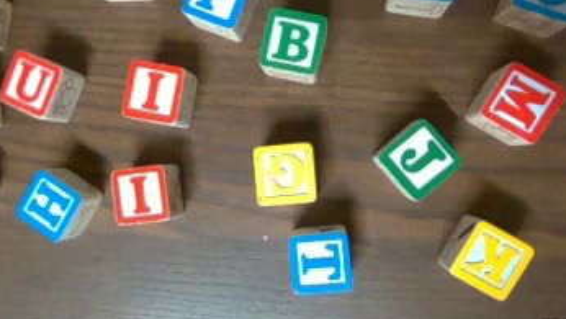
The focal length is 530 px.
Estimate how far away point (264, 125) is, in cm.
30.1
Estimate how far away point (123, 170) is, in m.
0.28
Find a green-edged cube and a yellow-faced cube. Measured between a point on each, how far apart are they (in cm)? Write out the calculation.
Green-edged cube: at (417, 159), depth ≈ 26.0 cm
Yellow-faced cube: at (283, 162), depth ≈ 27.0 cm
Difference in the image plane ≈ 6.5 cm
Depth difference = 27.0 - 26.0 = 1.0 cm
Total distance = √(difference in the image plane² + depth difference²) = √(6.5² + 1.0²) = 6.6 cm
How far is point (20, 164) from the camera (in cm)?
32.5
